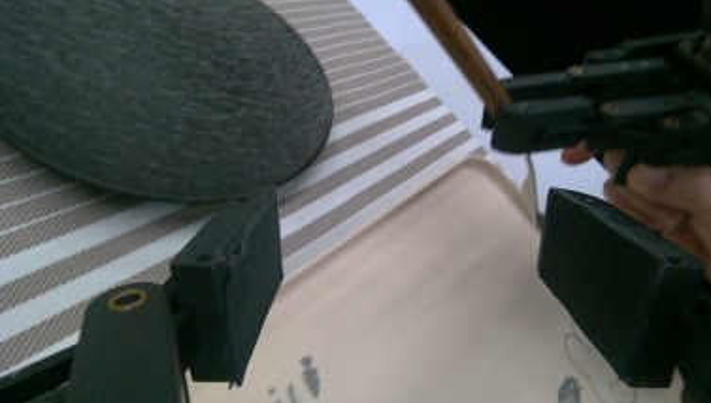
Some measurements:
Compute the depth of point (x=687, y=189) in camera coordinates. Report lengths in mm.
195 mm

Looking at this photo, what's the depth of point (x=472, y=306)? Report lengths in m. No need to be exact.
0.28 m

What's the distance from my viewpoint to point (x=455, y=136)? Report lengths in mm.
390 mm

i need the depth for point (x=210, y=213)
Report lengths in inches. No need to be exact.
9 in

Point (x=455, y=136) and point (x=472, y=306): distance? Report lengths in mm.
173 mm

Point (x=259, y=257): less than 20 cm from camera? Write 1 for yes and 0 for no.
1

